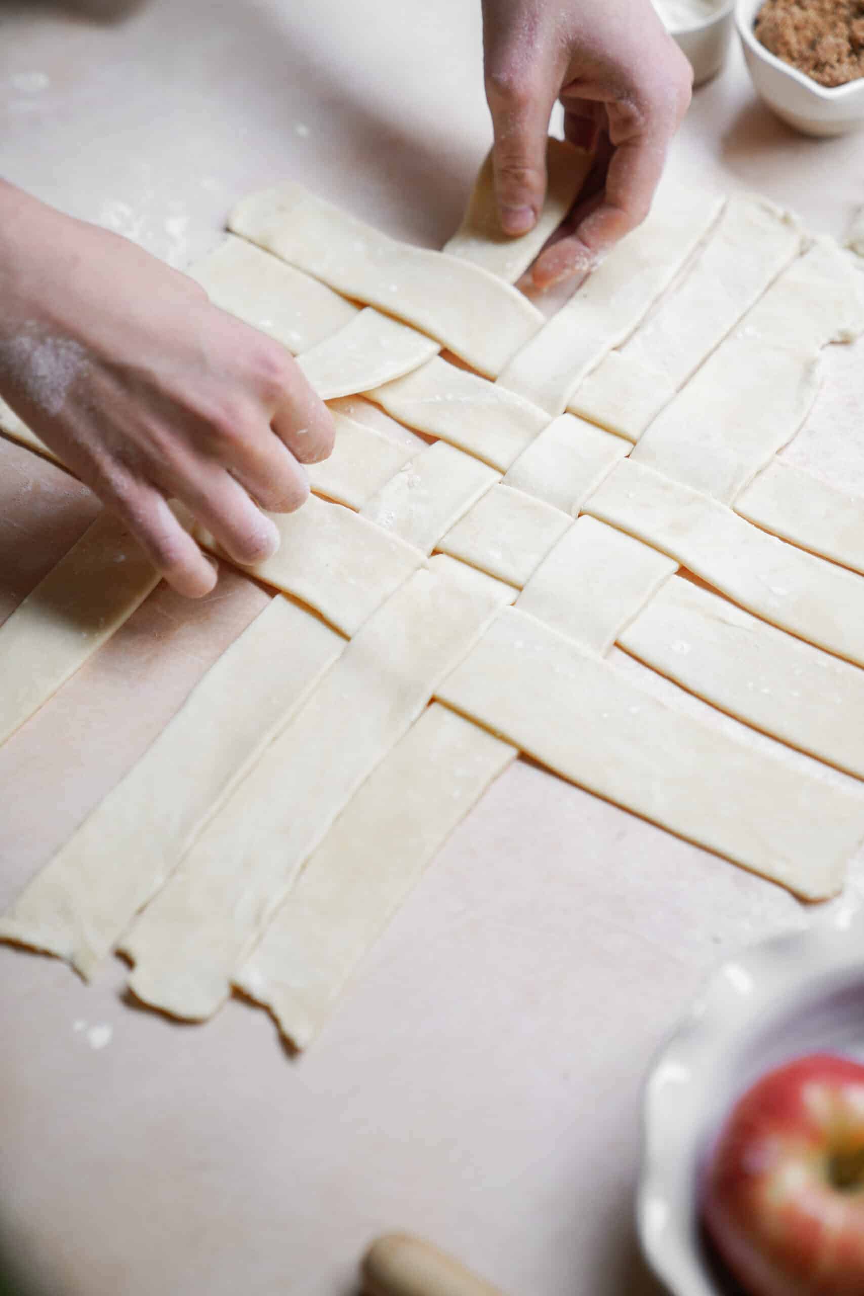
**Question:** Distance of the pastry dough at x=304, y=787 from the lens? Tell me briefly.
**Answer:** Estimated at 20.4 in.

**Question:** How far does the camera sit from the spot at pixel x=233, y=226? Tell me briefly.
**Answer:** The spot at pixel x=233, y=226 sits about 25.2 in away.

**Question:** I want to know how far the spot at pixel x=438, y=366 is from the camera. Tell me briefly.
**Answer:** About 23.7 in.

**Question:** Need depth of the spot at pixel x=38, y=886 from the camera. Tell me briefly.
**Answer:** Around 20.0 in.

**Question:** So how far away from us is the spot at pixel x=515, y=177 in this picture? Tell me briefly.
**Answer:** Around 24.1 in.

